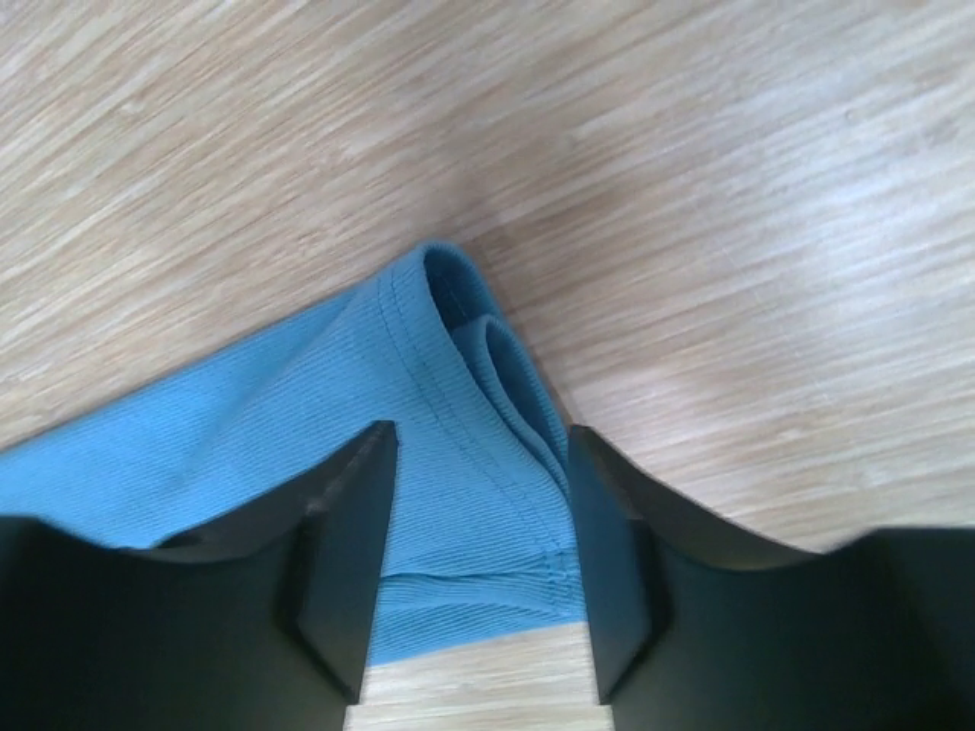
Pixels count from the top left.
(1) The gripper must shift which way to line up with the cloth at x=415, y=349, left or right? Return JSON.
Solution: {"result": "left"}
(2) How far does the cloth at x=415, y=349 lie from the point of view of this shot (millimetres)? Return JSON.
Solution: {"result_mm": 158}
